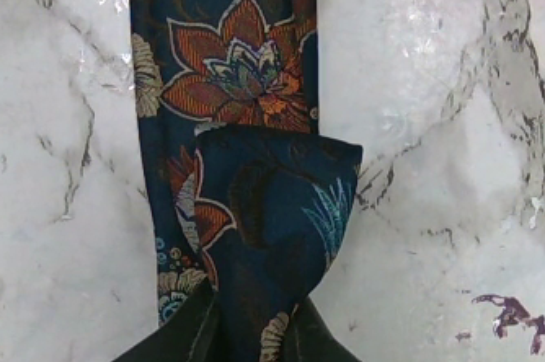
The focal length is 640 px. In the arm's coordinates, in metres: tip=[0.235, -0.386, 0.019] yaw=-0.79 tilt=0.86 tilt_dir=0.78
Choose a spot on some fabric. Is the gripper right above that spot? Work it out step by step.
Fabric: pixel (250, 191)
Going straight down, the gripper lands at: (254, 303)
Gap right in the image ≈ 0.001 m
Gap up in the image ≈ 0.025 m
Image right, in the arm's axes = (cos(yaw), sin(yaw)) = (cos(-0.79), sin(-0.79)) = (0.704, -0.710)
Image up, in the arm's axes = (-sin(yaw), cos(yaw)) = (0.710, 0.704)
Move = gap right · image right + gap up · image up = 0.001 · (0.704, -0.710) + 0.025 · (0.710, 0.704) = (0.018, 0.017) m
Goal = tip + move = (0.235, -0.386) + (0.018, 0.017) = (0.253, -0.369) m
Distance to move = √(0.018² + 0.017²) = 0.025 m
Lined up (within 0.02 m)? 0.025 ≥ 0.02, so no
